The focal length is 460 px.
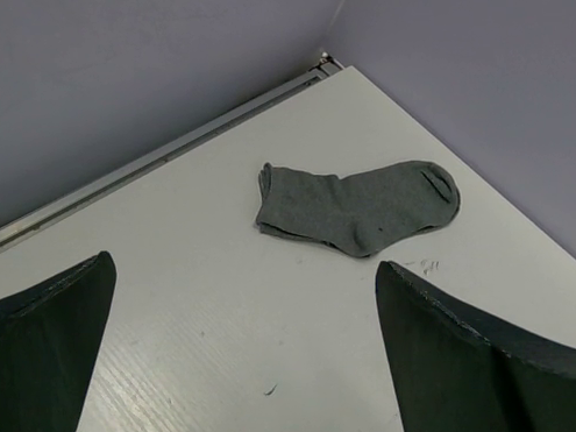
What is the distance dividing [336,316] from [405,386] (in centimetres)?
29.2

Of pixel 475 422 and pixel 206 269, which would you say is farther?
pixel 206 269

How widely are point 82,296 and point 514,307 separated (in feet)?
1.535

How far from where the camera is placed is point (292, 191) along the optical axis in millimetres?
454

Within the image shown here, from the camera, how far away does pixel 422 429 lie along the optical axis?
109mm

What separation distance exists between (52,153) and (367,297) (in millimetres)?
309

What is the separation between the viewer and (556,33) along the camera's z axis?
1.472 feet

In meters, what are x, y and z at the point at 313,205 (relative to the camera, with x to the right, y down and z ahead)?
(0.025, -0.010, 0.454)

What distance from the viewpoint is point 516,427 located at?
0.228 feet

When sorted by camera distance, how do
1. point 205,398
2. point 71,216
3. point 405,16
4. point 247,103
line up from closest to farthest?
1. point 205,398
2. point 71,216
3. point 405,16
4. point 247,103

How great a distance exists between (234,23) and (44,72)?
196mm

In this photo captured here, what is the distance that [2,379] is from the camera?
8.4 cm

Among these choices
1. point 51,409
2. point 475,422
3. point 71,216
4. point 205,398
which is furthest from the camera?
point 71,216

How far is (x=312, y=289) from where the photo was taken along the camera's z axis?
0.416 meters

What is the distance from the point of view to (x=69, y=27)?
29.6cm

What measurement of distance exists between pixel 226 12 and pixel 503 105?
1.049ft

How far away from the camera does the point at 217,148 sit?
471 millimetres

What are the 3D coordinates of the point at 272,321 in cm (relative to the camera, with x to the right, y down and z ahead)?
(-1.3, 9.0, 38.7)

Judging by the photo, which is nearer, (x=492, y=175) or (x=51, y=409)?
(x=51, y=409)

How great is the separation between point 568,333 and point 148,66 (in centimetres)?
49.3

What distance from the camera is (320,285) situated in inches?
16.59

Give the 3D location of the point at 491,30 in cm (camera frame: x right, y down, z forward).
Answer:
(21.3, -19.4, 48.5)
